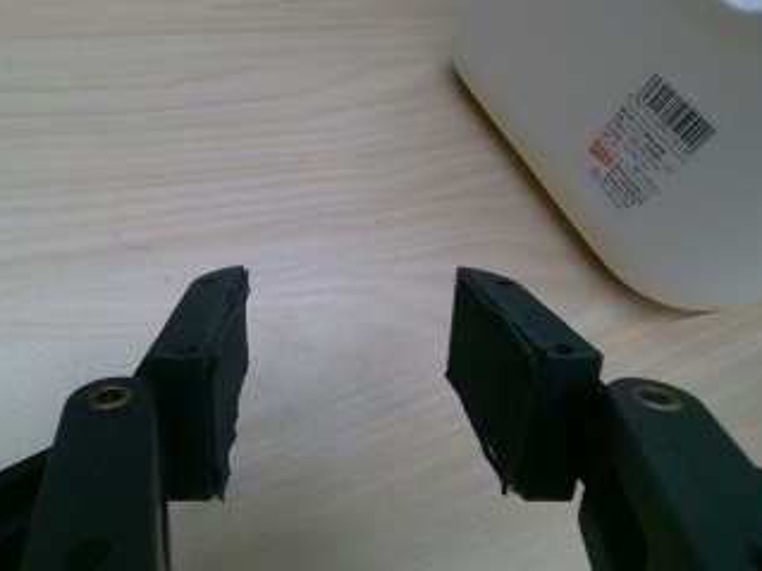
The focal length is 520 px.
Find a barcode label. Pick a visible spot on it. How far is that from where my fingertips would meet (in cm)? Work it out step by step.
Where the fingertips would meet: pixel (355, 313), depth ≈ 11.2 cm
Barcode label: pixel (658, 99), depth ≈ 14.6 cm
Ahead = object depth - fingertip depth = 14.6 - 11.2 = 3.4 cm
Right of the fingertips ≈ 8.9 cm
Down from the fingertips ≈ -5.9 cm
Total distance = √(ahead² + right² + down²) = √(3.4² + 8.9² + (-5.9)²) = 11.2 cm
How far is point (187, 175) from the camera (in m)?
0.181
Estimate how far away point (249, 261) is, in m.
0.165
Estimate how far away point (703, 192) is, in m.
0.142
